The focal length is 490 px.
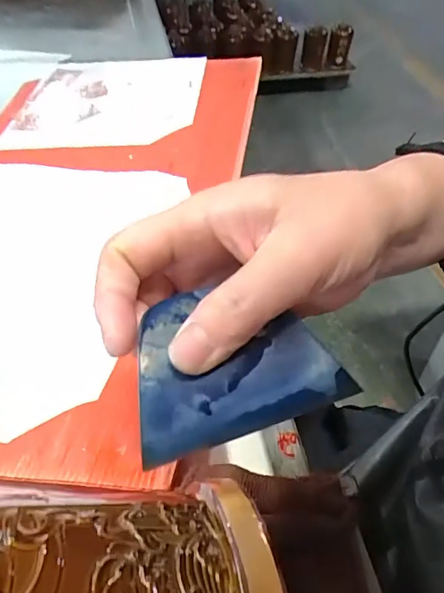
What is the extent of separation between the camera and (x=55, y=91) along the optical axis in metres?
0.556

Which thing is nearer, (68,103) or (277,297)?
(277,297)

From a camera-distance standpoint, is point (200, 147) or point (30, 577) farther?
point (200, 147)

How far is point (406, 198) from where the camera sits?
21.5cm

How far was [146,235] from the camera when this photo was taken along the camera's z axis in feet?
0.623

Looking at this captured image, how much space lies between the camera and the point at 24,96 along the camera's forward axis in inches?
21.00

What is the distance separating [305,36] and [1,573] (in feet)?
8.186

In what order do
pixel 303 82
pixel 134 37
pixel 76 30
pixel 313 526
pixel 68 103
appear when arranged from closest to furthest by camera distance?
pixel 313 526 → pixel 68 103 → pixel 76 30 → pixel 134 37 → pixel 303 82

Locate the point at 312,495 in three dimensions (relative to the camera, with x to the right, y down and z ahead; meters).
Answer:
(0.039, 0.086, 0.211)

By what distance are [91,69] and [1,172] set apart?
18.8cm

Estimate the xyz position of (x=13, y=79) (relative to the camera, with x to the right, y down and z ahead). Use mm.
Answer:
(-250, -259, 578)

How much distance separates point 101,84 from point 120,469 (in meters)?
0.438

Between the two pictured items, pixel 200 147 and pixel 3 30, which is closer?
pixel 200 147

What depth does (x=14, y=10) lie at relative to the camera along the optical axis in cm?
67.2

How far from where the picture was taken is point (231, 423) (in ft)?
0.548

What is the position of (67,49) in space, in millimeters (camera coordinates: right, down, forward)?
(-226, -361, 709)

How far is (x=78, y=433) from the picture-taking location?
260 mm

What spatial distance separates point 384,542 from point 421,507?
0.053 m

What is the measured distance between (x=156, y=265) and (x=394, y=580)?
21.9 cm

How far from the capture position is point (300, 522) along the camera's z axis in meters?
0.203

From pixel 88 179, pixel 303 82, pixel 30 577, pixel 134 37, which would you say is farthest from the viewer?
pixel 303 82

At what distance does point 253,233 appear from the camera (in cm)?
18.6

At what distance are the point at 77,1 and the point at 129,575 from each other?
79.8 centimetres
